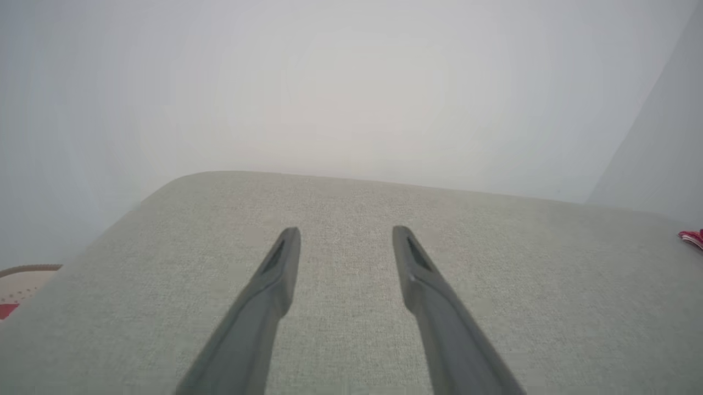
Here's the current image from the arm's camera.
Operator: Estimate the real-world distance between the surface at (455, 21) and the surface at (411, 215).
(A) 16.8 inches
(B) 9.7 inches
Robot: (A) 16.8 inches
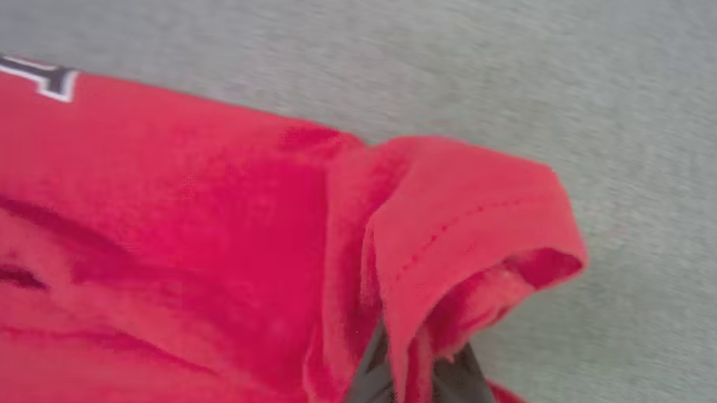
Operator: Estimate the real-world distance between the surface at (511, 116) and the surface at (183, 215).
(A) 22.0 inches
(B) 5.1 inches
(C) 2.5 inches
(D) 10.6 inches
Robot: (B) 5.1 inches
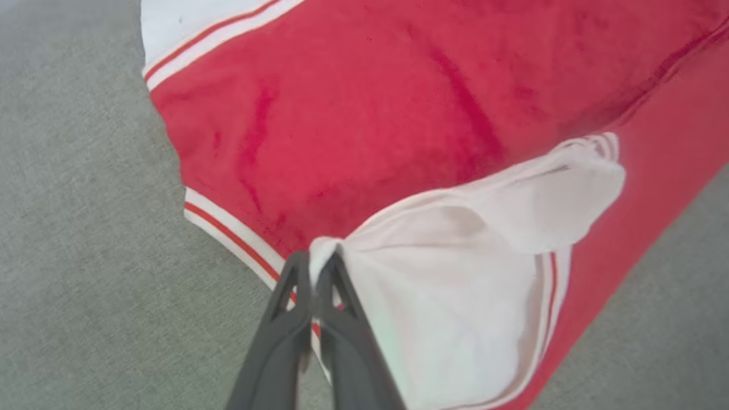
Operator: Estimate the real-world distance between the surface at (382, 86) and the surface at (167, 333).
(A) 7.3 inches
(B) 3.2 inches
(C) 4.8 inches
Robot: (A) 7.3 inches
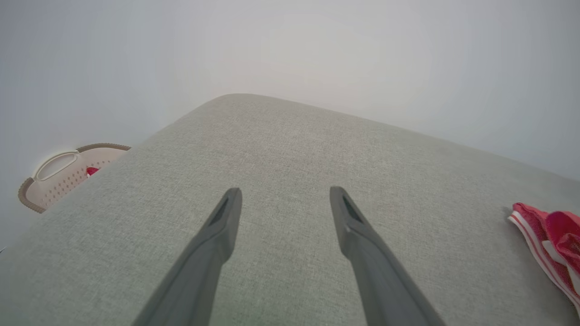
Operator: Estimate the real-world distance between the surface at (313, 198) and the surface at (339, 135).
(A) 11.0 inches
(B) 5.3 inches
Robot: (B) 5.3 inches
